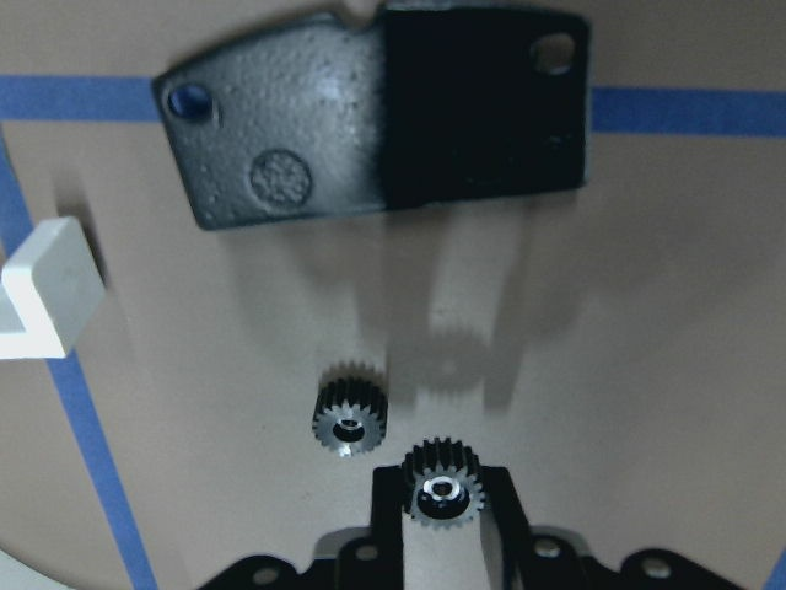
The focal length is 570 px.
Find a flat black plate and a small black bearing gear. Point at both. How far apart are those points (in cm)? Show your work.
Flat black plate: pixel (380, 110), depth ≈ 11.8 cm
Small black bearing gear: pixel (445, 494), depth ≈ 14.7 cm
Offset across the image ≈ 9.1 cm
Depth offset = 14.7 - 11.8 = 2.9 cm
Distance = sqrt(offset across the image^2 + depth offset^2) = sqrt(9.1^2 + 2.9^2) = 9.6 cm
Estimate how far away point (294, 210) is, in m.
0.13
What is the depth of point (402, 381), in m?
0.17
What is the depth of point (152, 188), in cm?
14.0
